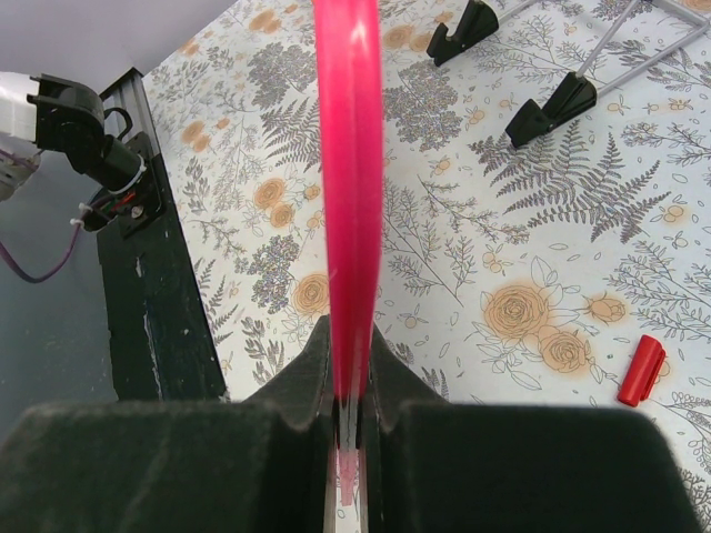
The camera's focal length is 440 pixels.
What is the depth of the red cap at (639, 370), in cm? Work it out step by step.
Physical size: about 1.6 cm
Endpoints: (629, 366), (657, 378)
Apparent size = sqrt((657 - 629)^2 + (378 - 366)^2) = 30 px
Depth = focal length * physical size / apparent size = 440 * 1.6 / 30 = 23.5 cm
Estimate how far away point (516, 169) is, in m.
0.356
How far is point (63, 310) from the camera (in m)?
0.543
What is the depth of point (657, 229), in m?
0.289
